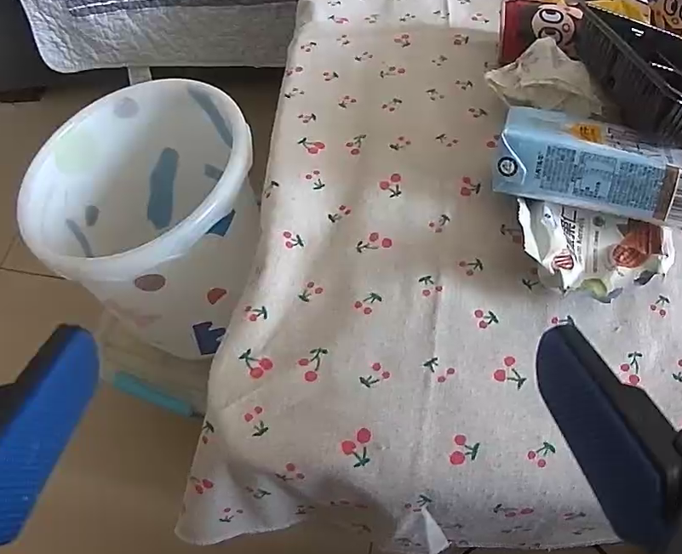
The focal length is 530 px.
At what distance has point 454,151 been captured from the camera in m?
0.312

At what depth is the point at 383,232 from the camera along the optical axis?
28.5 centimetres

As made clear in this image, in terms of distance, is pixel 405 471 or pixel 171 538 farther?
pixel 171 538

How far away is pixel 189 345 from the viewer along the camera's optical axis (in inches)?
17.05

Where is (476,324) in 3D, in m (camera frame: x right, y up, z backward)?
(0.066, -0.025, -0.251)

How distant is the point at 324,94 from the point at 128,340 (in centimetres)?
29.8

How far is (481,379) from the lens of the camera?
0.773 feet

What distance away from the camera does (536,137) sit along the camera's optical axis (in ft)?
0.807

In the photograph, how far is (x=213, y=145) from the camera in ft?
1.421

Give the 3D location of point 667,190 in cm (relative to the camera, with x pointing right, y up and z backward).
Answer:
(16.8, 3.7, -22.9)

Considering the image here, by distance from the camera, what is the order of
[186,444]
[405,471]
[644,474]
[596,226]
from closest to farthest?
1. [644,474]
2. [405,471]
3. [596,226]
4. [186,444]

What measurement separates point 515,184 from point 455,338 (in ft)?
0.283

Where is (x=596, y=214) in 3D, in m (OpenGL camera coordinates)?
(0.145, 0.031, -0.270)

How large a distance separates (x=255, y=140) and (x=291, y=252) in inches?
21.88

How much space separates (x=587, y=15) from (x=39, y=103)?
1015 mm

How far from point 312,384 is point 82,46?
30.01 inches

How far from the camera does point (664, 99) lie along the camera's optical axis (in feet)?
0.697

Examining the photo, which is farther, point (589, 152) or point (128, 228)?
point (128, 228)

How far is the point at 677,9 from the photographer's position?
314 millimetres

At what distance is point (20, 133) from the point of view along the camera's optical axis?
2.802 ft

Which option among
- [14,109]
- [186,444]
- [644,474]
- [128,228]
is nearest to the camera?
[644,474]

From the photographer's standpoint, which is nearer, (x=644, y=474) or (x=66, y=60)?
(x=644, y=474)

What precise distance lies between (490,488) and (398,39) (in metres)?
0.326
